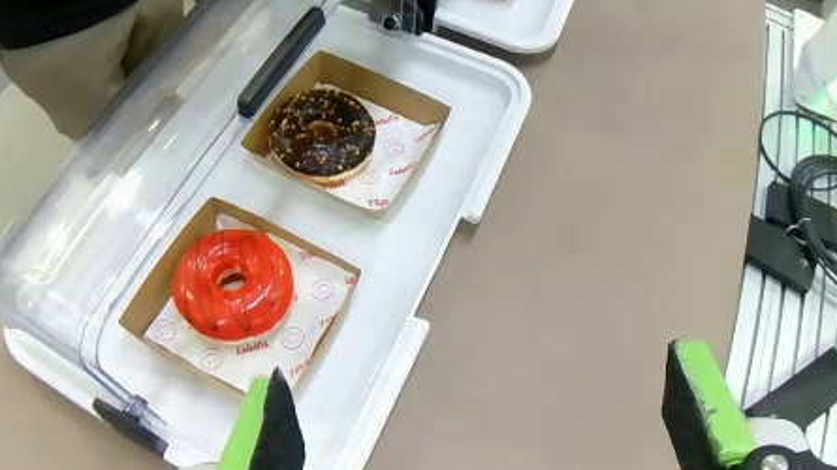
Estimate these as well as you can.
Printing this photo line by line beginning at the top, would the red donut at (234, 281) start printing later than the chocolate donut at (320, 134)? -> yes
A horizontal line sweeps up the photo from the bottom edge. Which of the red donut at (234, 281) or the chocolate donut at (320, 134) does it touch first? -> the red donut
